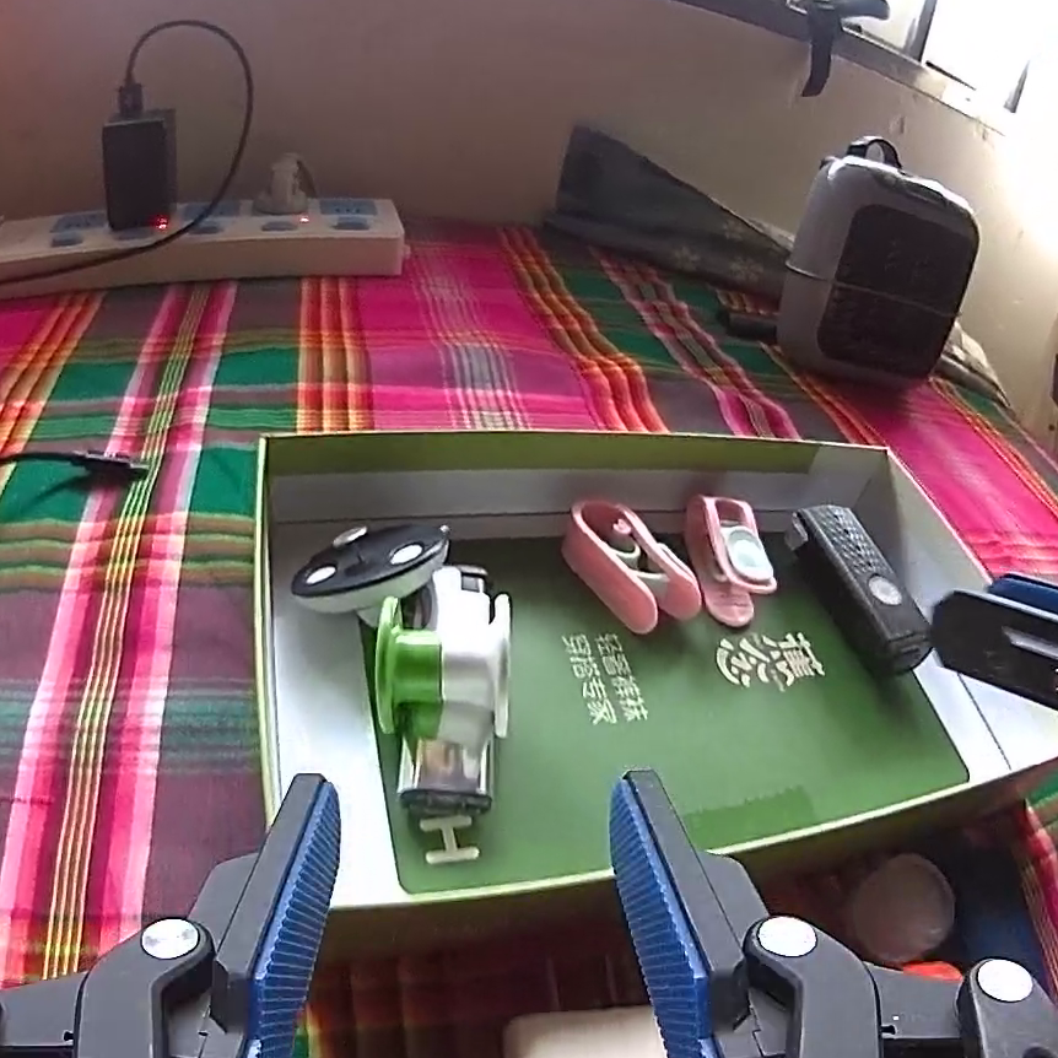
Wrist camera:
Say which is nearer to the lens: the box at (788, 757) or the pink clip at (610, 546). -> the box
